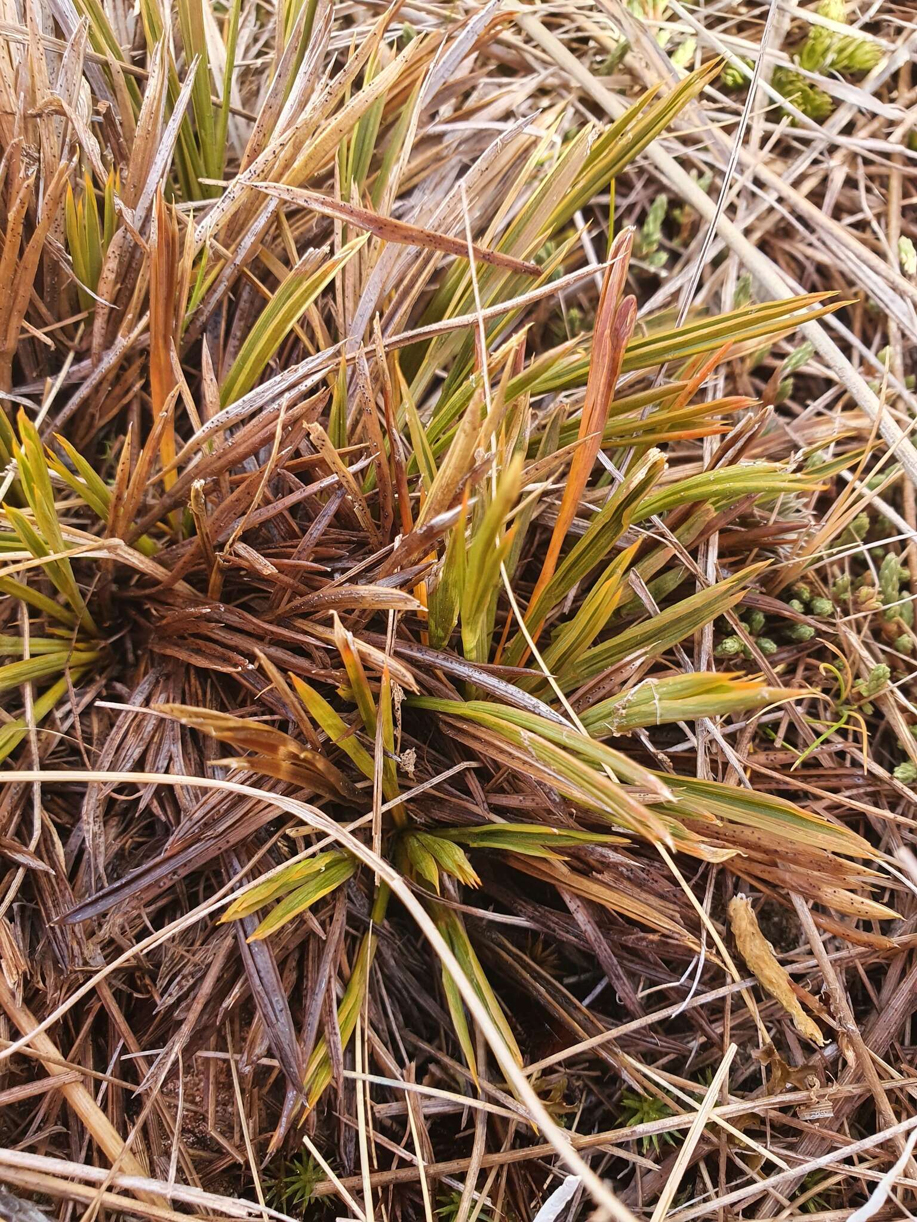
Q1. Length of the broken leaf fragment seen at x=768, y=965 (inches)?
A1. 1.2 in

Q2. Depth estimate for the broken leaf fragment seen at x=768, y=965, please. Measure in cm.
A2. 19.2 cm

